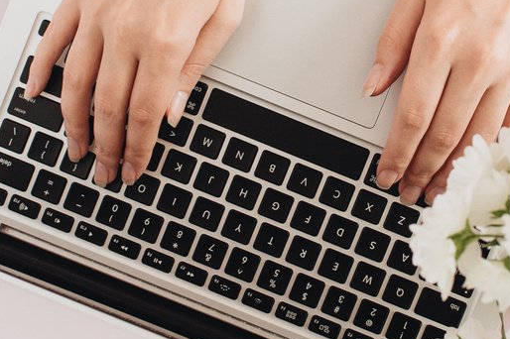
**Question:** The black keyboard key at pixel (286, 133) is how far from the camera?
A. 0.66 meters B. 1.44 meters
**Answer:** A.

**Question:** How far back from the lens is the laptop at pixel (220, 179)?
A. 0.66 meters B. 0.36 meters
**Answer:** A.

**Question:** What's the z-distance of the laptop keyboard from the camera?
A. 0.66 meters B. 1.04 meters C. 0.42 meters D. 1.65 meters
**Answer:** A.

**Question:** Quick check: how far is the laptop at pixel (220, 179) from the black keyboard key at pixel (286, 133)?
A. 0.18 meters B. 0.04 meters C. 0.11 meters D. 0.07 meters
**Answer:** B.

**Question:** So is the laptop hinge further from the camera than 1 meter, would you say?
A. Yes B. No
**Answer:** B.

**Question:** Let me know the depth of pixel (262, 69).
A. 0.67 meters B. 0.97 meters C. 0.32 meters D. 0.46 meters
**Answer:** A.

